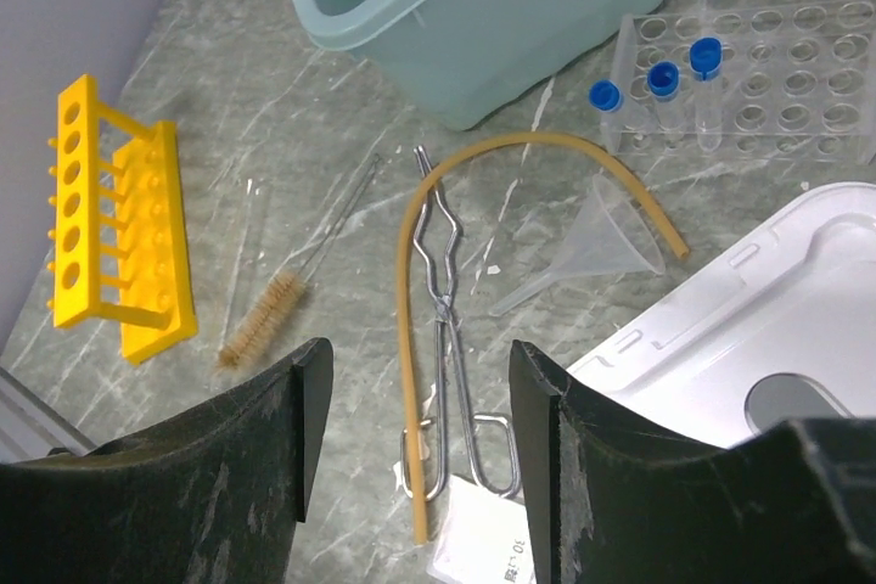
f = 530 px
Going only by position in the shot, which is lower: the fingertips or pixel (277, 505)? pixel (277, 505)
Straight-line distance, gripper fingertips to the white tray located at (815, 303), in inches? roughly 8.4 inches
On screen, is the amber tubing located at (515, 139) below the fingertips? no
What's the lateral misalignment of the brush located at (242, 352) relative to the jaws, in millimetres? left: 141 millimetres
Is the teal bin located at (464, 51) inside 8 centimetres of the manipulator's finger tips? no
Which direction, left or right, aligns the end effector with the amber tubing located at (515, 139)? right
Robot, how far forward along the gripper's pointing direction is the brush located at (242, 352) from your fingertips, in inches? roughly 5.3 inches
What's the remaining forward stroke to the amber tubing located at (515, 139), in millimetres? roughly 229 millimetres
